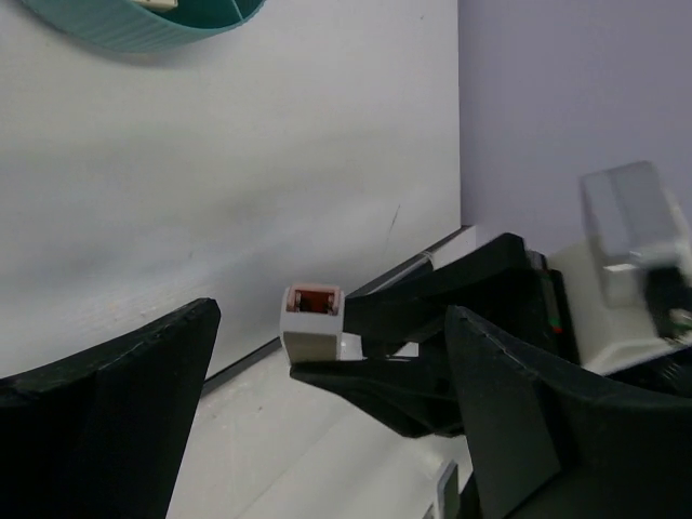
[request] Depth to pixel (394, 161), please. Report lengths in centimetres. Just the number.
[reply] 56.9
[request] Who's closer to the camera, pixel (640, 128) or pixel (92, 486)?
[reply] pixel (92, 486)
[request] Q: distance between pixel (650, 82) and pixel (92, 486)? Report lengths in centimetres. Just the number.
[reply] 76.5
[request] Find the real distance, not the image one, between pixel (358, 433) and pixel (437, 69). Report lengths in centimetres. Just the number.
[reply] 54.1
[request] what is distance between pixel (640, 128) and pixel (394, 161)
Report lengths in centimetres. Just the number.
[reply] 37.7
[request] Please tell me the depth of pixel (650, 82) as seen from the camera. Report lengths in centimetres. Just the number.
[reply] 59.6
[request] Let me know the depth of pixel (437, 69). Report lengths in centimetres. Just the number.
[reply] 63.9
